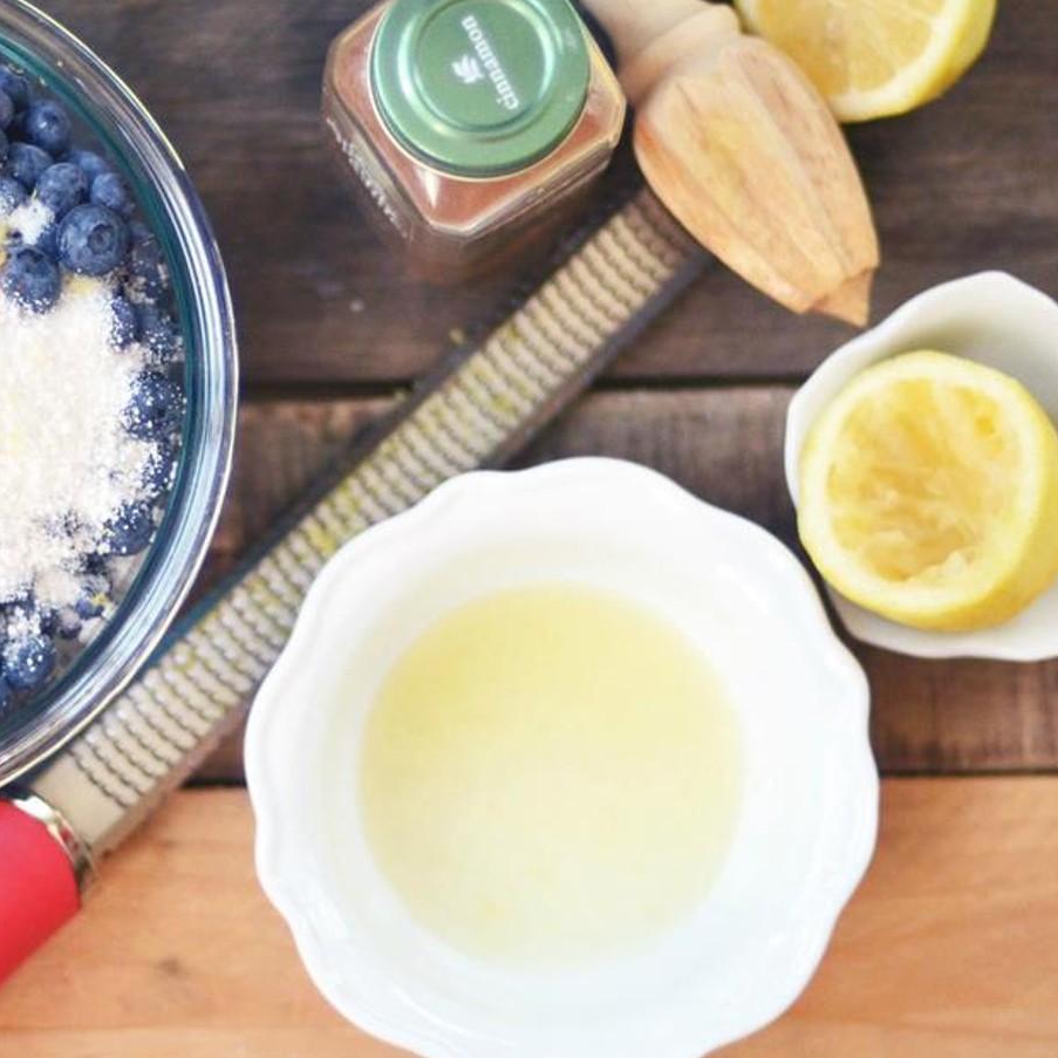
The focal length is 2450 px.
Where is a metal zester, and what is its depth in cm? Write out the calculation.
Pixel: (367, 497)
Opposite edges: (61, 814), (669, 220)
Apparent size = √((669 - 61)² + (814 - 220)²) = 850 px
Real size ≈ 19.6 cm
Distance from the camera = focal length × real size / apparent size = 2450 × 19.6 / 850 = 56.5 cm
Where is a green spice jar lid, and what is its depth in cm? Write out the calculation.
Pixel: (479, 67)
Opposite edges: (374, 95), (585, 39)
Apparent size = √((585 - 374)² + (95 - 39)²) = 218 px
Real size ≈ 4.6 cm
Distance from the camera = focal length × real size / apparent size = 2450 × 4.6 / 218 = 51.7 cm
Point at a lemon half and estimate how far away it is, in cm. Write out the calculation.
Pixel: (936, 492)
Opposite edges: (841, 390), (1036, 594)
Apparent size = √((1036 - 841)² + (594 - 390)²) = 282 px
Real size ≈ 6.3 cm
Distance from the camera = focal length × real size / apparent size = 2450 × 6.3 / 282 = 54.7 cm
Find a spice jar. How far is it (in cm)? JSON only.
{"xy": [471, 113], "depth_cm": 50.6}
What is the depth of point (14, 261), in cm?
50.3
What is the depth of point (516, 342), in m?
0.57
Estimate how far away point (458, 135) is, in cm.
50.6
